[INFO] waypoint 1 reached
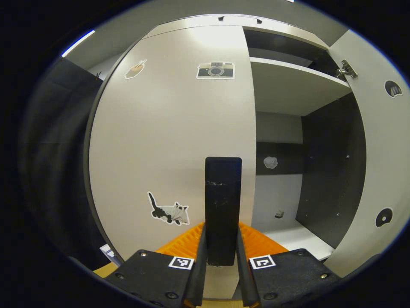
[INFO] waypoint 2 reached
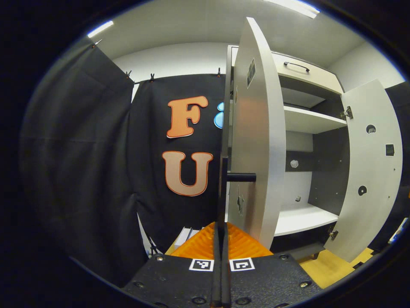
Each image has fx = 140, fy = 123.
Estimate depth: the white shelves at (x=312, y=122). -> Roughly 392 mm
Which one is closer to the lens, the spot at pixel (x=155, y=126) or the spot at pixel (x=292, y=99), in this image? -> The spot at pixel (x=292, y=99)
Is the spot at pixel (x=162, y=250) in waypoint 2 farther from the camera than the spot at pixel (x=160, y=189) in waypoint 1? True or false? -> True
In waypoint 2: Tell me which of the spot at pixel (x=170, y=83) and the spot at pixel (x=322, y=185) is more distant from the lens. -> The spot at pixel (x=170, y=83)
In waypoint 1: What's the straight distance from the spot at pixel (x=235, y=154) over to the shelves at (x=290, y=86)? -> Roughly 214 mm
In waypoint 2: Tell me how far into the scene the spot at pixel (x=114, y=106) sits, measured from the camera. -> Roughly 724 mm
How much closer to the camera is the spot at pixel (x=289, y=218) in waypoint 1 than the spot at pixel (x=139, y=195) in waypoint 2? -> 444 mm
